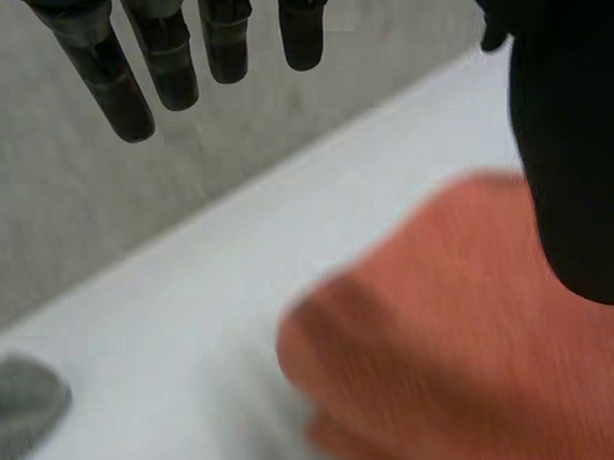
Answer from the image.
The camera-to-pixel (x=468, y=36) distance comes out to thirty-four inches.
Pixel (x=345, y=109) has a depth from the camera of thirty inches.
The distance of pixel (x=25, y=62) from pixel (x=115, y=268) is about eleven inches.
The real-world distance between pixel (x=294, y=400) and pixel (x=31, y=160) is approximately twenty inches.
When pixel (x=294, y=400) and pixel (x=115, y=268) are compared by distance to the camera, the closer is pixel (x=294, y=400).
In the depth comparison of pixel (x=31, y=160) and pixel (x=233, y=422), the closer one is pixel (x=233, y=422).
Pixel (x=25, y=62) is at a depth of twenty-two inches.
